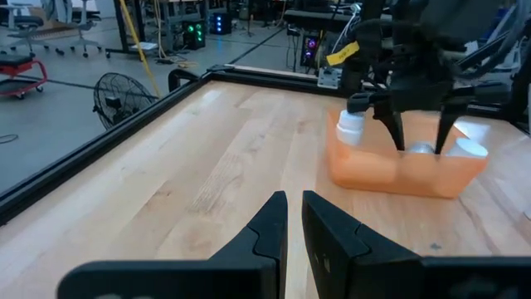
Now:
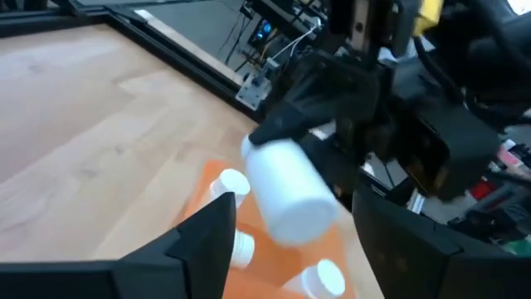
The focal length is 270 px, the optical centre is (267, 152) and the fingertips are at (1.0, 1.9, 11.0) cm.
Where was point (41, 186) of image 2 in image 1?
[234, 161]
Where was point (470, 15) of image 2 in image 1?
out of view
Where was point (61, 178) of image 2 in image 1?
[241, 155]
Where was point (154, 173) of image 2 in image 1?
[289, 142]
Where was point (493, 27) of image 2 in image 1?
out of view
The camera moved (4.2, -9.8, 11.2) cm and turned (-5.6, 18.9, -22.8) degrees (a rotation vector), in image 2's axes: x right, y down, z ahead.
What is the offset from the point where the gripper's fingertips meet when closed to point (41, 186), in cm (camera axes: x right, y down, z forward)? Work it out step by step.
Same point in image 1: (234, 161)
Lens distortion: small
With the camera's turn undone = (234, 161) rotated by (5.6, -18.9, 22.8) degrees = (143, 101)
Parallax in x = 143 - 41 = 102 px
Pixels from centre = 143 - 267 = -124 px
Depth = (focal length * move right - pixels from centre * move ahead) / parallax = (270 * 4.2 - (-124) * 11.2) / 102 = (1134 - (-1388.8)) / 102 = 2522.8 / 102 = 24.7 cm
Right of the camera: about -21.1 cm
Down from the camera: about 3.2 cm
Offset = (right, down, depth) - fingertips = (-21.1, 3.2, 24.7) - (1.0, 1.9, 11.0) = (-22.1, 1.3, 13.7) cm
Between the fingers? no
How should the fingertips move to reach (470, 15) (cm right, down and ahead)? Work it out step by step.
Same point in image 1: out of view, so can't triangulate
Estimated depth: about 19.6 cm
Right of the camera: about 14.9 cm
Down from the camera: about -10.1 cm
Offset = (right, down, depth) - fingertips = (14.9, -10.1, 19.6) - (1.0, 1.9, 11.0) = (13.9, -12.0, 8.6) cm
Between the fingers? no
